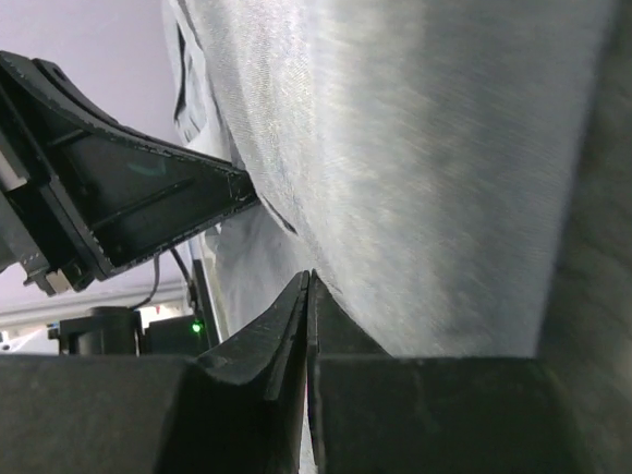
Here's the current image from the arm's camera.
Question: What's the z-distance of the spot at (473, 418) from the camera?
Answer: around 3.1 centimetres

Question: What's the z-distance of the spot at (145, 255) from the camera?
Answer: around 20.2 centimetres

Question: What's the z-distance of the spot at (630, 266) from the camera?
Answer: around 6.2 centimetres

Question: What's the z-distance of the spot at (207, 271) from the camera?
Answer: around 48.8 centimetres

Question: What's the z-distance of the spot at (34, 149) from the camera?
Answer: around 17.8 centimetres

